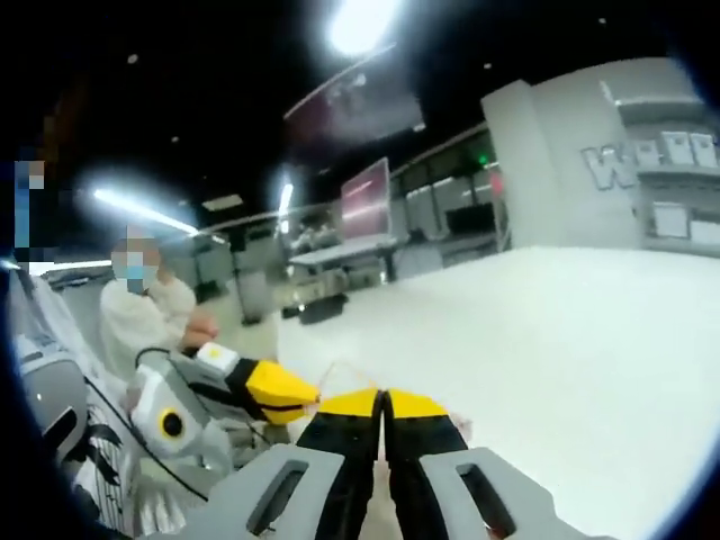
[request] Say how far the surface at 547,432 is from the surface at 475,377. Report lengths in mm.
[reply] 98 mm.
[request] Please report the distance between the lens and the surface at 332,331. Report lengths in mm.
[reply] 400 mm.
[request] How far off is the surface at 338,143 from the surface at 406,429? Report lengths in mm.
[reply] 830 mm.
[request] How far back from the lens is the surface at 547,432? Report lengths in mm.
[reply] 109 mm.
